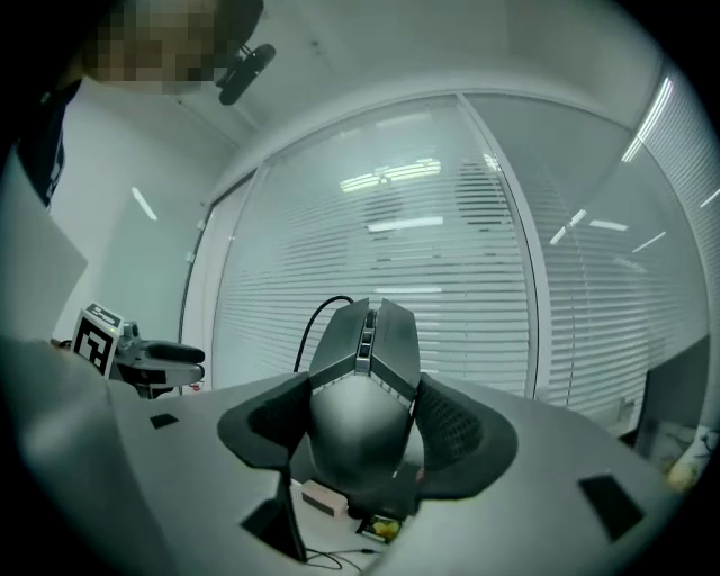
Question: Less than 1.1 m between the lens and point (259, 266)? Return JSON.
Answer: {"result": true}

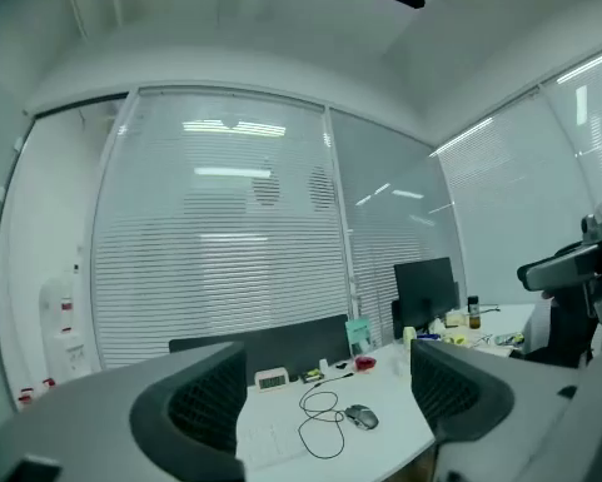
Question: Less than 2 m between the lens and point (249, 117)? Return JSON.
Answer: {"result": true}

